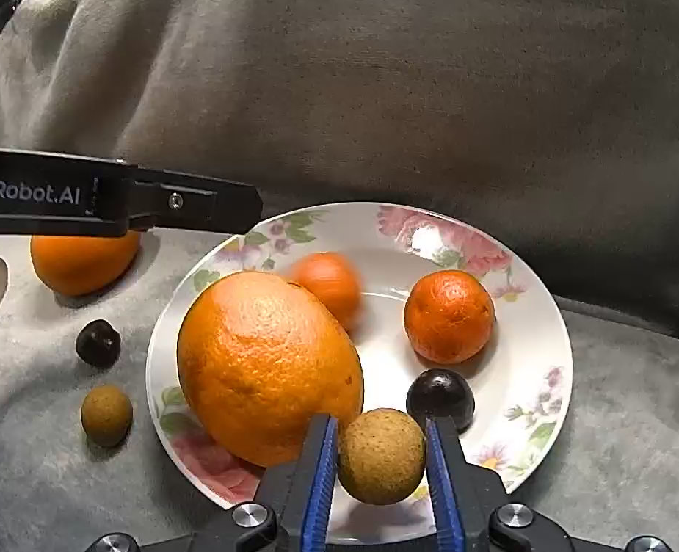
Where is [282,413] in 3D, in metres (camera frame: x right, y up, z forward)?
(-0.016, -0.039, 0.123)

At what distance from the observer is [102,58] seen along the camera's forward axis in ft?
0.794

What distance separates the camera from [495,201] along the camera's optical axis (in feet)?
0.721

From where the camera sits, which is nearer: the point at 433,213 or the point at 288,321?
the point at 288,321

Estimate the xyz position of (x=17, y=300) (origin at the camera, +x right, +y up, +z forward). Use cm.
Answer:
(-21.8, -1.1, 24.9)

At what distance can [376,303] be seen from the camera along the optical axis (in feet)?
0.742

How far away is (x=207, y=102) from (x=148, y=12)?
2.98 inches

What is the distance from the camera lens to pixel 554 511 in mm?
143

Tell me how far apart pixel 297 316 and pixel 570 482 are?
0.128 metres

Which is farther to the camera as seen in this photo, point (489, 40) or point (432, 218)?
point (432, 218)

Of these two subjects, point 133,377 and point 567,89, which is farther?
point 133,377

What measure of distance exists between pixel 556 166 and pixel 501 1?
0.268 feet

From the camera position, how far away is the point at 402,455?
0.373 feet

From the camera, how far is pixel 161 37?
235 millimetres

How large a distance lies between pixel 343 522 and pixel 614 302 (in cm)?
19.3

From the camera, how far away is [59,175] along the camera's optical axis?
0.274 feet

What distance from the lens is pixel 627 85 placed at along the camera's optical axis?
0.504ft
